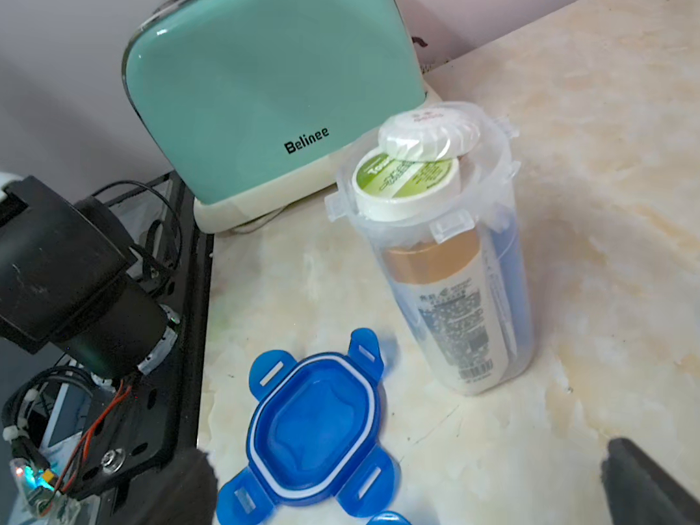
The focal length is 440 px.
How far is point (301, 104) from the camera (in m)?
0.400
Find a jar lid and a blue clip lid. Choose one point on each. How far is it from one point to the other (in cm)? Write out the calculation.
Jar lid: pixel (426, 134), depth ≈ 18.3 cm
Blue clip lid: pixel (317, 456), depth ≈ 26.0 cm
Gap in the image plane ≈ 17.6 cm
Depth gap = 26.0 - 18.3 = 7.7 cm
Distance = sqrt(gap in the image plane^2 + depth gap^2) = sqrt(17.6^2 + 7.7^2) = 19.2 cm
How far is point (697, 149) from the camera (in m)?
0.334
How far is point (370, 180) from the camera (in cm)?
18.3
